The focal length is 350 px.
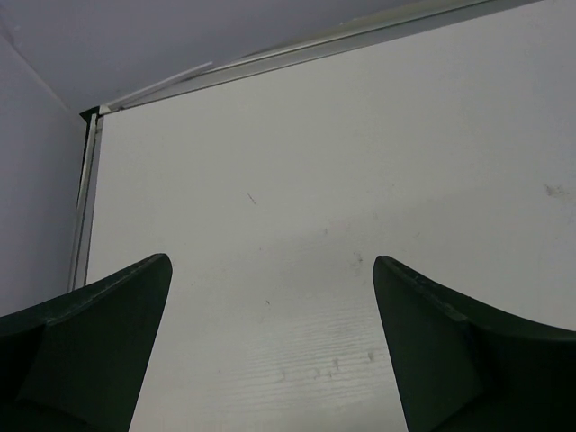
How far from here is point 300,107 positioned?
43.1 cm

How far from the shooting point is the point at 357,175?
372mm

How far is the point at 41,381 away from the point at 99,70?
0.517m

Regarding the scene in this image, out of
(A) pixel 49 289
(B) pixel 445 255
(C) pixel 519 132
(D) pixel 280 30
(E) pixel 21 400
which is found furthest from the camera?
(D) pixel 280 30

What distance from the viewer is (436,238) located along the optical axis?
1.069ft

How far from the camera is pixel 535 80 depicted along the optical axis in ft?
1.259

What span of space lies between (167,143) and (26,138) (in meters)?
0.169

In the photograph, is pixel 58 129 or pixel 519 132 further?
pixel 58 129

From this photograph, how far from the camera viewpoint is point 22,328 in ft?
0.236

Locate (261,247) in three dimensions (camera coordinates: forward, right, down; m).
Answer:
(0.356, -0.023, 0.026)

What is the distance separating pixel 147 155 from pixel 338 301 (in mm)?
300

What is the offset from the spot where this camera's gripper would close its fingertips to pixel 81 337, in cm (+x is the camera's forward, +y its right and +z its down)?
(-6.3, -4.5, 1.2)

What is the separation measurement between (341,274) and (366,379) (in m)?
0.092

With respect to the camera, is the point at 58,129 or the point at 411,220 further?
the point at 58,129

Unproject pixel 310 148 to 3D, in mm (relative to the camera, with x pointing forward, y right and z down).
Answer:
(399, 30, -82)

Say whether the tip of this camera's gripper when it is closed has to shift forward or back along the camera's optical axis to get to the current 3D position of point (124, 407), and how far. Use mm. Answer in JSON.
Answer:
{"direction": "back", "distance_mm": 41}

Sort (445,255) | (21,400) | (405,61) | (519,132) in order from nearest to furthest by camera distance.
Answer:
(21,400) < (445,255) < (519,132) < (405,61)

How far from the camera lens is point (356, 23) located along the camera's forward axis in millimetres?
482

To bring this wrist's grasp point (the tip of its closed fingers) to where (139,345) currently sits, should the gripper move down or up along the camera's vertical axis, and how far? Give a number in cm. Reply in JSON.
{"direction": "down", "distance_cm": 2.6}

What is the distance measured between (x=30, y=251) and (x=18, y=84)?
21.3cm

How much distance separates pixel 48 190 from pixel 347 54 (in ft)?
1.390

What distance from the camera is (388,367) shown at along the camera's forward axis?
0.939ft

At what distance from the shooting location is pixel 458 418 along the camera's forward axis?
7.9 cm

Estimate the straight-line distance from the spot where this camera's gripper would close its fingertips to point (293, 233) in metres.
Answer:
0.207

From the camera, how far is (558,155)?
1.114 ft

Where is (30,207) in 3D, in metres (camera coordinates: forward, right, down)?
(0.406, -0.297, -0.017)

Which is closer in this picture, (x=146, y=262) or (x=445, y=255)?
(x=146, y=262)
